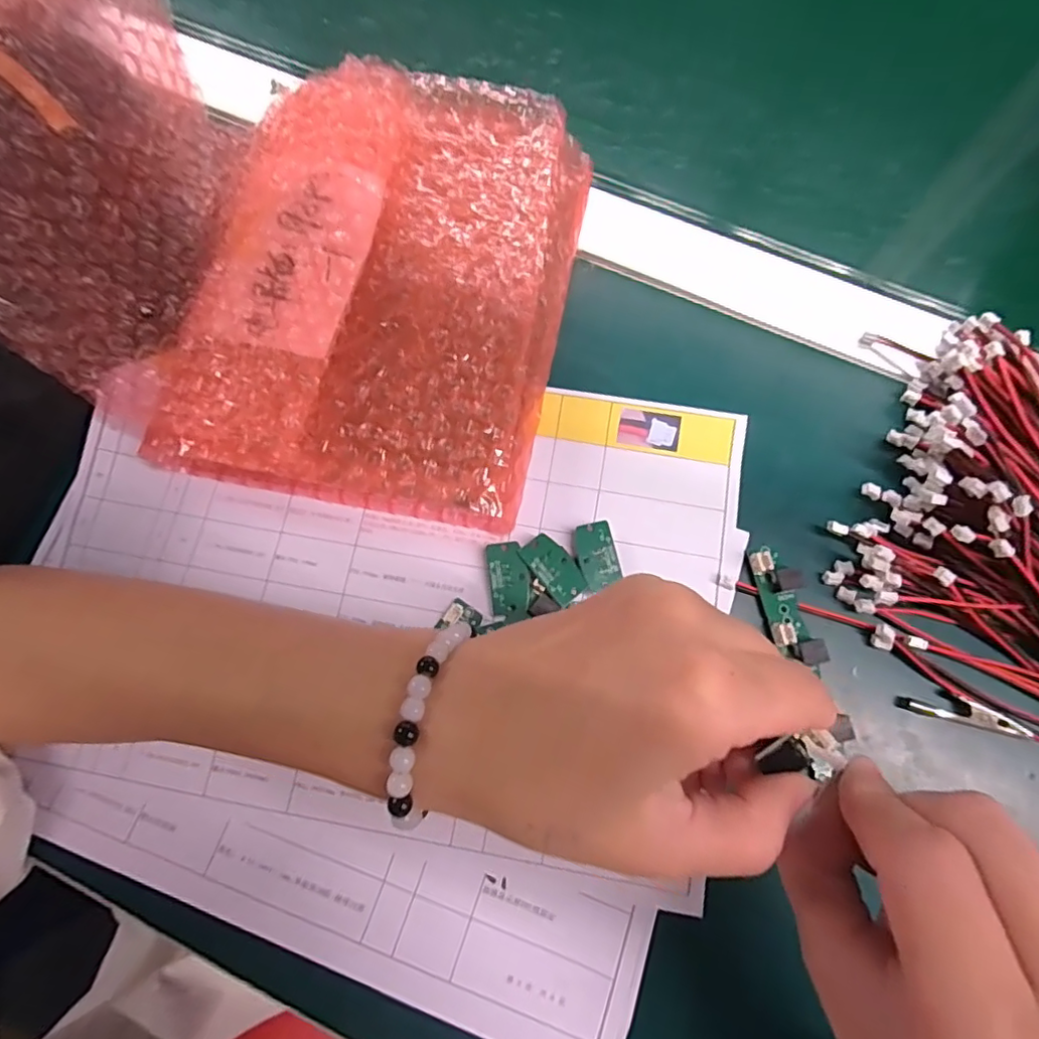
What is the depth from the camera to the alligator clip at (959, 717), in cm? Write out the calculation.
Edges: (894, 699), (1035, 733)
Actual size across the line of sight ≈ 6.0 cm
Size in pixels = √((1035 - 894)² + (733 - 699)²) = 145 px
Focal length ≈ 560 px
Distance = focal length × actual size / size in pixels = 560 × 6.0 / 145 = 23.2 cm
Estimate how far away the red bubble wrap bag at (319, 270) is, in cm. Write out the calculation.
Edges: (393, 67), (300, 495)
Actual size across the line of sight ≈ 20.5 cm
Size in pixels = √((393 - 300)² + (495 - 67)²) = 438 px
Distance = focal length × actual size / size in pixels = 560 × 20.5 / 438 = 26.2 cm
